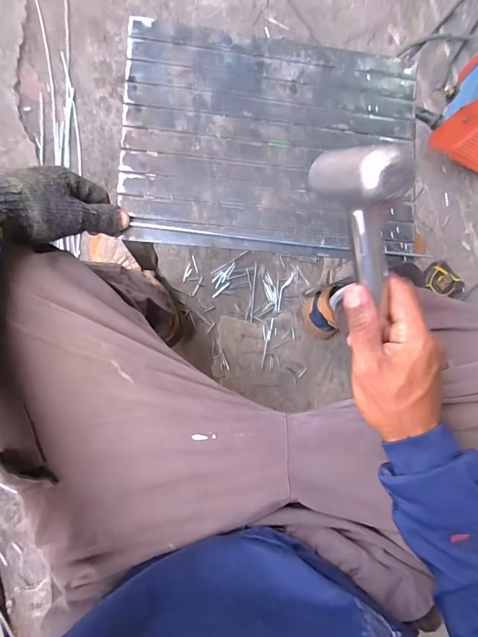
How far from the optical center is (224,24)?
852 mm

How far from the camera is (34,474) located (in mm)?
321

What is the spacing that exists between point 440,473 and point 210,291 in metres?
0.60

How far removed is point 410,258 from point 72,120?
29.13 inches

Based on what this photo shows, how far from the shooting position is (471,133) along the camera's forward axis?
70.8 centimetres

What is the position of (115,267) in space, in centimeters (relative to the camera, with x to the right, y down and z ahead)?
(-19.7, -8.1, 61.3)

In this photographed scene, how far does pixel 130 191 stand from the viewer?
1.380 feet

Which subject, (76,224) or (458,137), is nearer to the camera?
(76,224)

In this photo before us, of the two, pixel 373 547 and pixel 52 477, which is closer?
pixel 52 477

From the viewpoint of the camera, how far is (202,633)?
253 mm

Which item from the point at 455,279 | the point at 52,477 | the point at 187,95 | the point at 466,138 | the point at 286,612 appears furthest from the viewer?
the point at 455,279

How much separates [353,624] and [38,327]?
0.33 m

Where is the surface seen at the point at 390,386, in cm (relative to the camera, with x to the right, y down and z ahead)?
(11.3, 5.1, 28.6)

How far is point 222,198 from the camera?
1.423ft

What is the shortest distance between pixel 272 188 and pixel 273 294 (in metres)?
0.41

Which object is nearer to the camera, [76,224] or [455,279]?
[76,224]

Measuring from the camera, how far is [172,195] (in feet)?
1.40

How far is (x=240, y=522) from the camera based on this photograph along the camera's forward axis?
1.132 feet

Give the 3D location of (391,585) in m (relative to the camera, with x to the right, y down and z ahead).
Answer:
(0.143, 0.251, 0.361)

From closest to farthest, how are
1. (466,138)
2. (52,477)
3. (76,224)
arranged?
(52,477)
(76,224)
(466,138)

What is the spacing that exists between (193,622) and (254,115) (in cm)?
47.9

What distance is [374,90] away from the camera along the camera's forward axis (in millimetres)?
469

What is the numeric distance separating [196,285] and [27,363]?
524 mm
